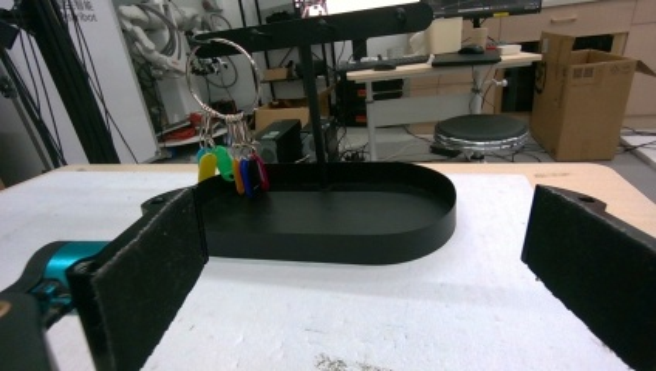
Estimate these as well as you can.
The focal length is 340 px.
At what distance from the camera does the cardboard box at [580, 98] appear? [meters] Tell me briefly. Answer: Approximately 1.707 m.
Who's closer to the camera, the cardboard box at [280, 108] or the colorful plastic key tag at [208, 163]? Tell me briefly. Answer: The colorful plastic key tag is closer.
